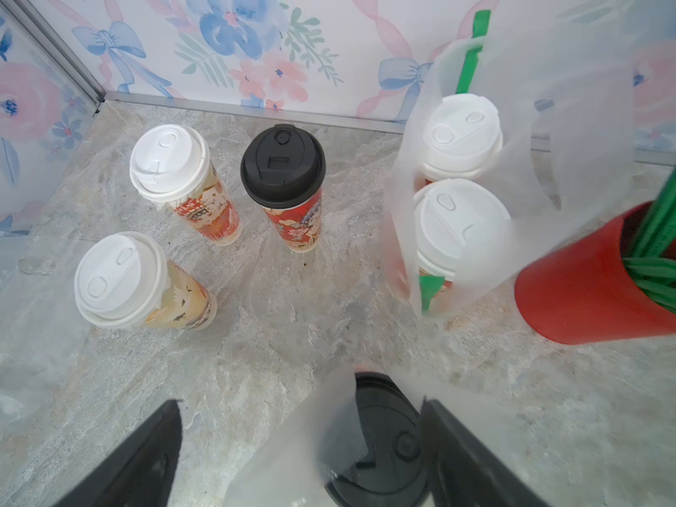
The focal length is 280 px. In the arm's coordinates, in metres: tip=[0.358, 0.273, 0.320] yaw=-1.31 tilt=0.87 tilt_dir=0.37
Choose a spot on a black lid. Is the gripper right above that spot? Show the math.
Black lid: pixel (283, 157)
Going straight down, the gripper lands at: (336, 391)
Error right in the picture ≈ -0.040 m
Error up in the picture ≈ 0.202 m
Picture right, in the arm's axes = (cos(yaw), sin(yaw)) = (cos(-1.31), sin(-1.31)) = (0.258, -0.966)
Picture up, in the arm's axes = (-sin(yaw), cos(yaw)) = (0.966, 0.258)
Move = error right × picture right + error up × picture up = -0.040 × (0.258, -0.966) + 0.202 × (0.966, 0.258) = (0.185, 0.091) m
Goal = tip + move = (0.358, 0.273) + (0.185, 0.091) = (0.543, 0.364) m
Distance to move = √(0.185² + 0.091²) = 0.206 m
Lined up (within 0.02 m)? 0.206 ≥ 0.02, so no
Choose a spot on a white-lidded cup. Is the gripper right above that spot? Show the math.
White-lidded cup: pixel (464, 129)
Going straight down, the gripper lands at: (336, 391)
Error right in the picture ≈ 0.133 m
Error up in the picture ≈ 0.215 m
Picture right, in the arm's axes = (cos(yaw), sin(yaw)) = (cos(-1.31), sin(-1.31)) = (0.258, -0.966)
Picture up, in the arm's axes = (-sin(yaw), cos(yaw)) = (0.966, 0.258)
Move = error right × picture right + error up × picture up = 0.133 × (0.258, -0.966) + 0.215 × (0.966, 0.258) = (0.242, -0.073) m
Goal = tip + move = (0.358, 0.273) + (0.242, -0.073) = (0.600, 0.200) m
Distance to move = √(0.242² + (-0.073)²) = 0.253 m
Lined up (within 0.02 m)? 0.253 ≥ 0.02, so no
